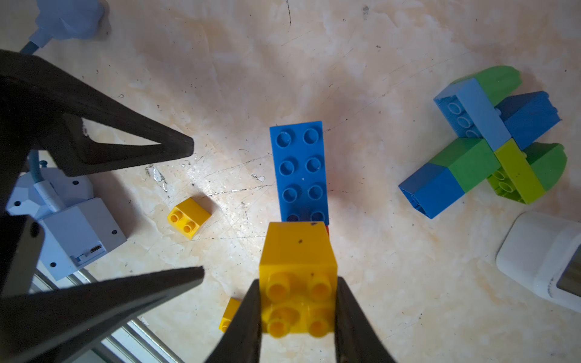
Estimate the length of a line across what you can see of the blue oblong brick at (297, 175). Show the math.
Real size ≈ 3.1 cm
Edge pixels: (276, 177), (325, 173)
Size in the image = √((325 - 276)² + (177 - 173)²) = 49 px
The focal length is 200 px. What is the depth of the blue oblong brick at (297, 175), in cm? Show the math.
Depth = focal length · real size / size in the image = 200 · 3.1 / 49 = 12.7 cm
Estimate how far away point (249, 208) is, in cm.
23.5
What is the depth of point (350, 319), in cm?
7.1
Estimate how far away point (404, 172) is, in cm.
22.4
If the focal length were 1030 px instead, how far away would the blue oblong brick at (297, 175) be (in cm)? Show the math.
Depth = focal length · real size / size in the image = 1030 · 3.1 / 49 = 65.2 cm
